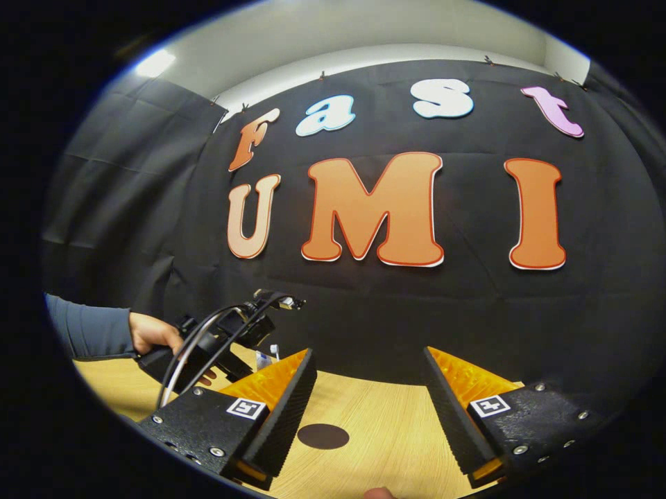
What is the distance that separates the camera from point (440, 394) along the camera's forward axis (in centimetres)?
8.3

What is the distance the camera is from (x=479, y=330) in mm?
381

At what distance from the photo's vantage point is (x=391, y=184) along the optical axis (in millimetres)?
484

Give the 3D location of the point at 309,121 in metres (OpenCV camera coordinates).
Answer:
(-0.100, -0.503, 0.654)

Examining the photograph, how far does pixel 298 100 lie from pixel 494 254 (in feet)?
3.001

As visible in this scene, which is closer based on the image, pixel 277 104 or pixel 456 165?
pixel 456 165

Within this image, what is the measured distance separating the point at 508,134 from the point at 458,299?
48.2 cm

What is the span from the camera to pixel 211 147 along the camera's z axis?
897 millimetres

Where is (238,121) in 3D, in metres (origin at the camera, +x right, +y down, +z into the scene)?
(-0.514, -0.737, 0.886)

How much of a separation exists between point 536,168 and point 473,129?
0.191m

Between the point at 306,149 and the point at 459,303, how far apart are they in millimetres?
648

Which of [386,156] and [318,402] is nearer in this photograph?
[318,402]

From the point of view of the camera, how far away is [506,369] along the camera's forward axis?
0.338m

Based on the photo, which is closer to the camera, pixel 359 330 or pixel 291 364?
pixel 291 364

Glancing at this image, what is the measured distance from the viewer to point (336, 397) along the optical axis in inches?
16.90

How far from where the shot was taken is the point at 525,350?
317mm

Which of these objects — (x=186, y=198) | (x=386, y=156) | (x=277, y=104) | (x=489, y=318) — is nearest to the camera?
(x=489, y=318)

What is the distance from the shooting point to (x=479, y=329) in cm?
38.1

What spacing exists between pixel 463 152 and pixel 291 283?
59.6cm

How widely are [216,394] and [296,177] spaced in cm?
65.0

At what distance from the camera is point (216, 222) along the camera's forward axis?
828 millimetres

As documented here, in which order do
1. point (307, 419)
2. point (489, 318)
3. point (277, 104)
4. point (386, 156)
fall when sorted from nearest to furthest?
1. point (307, 419)
2. point (489, 318)
3. point (386, 156)
4. point (277, 104)

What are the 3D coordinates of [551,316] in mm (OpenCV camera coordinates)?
(477, 170, 289)
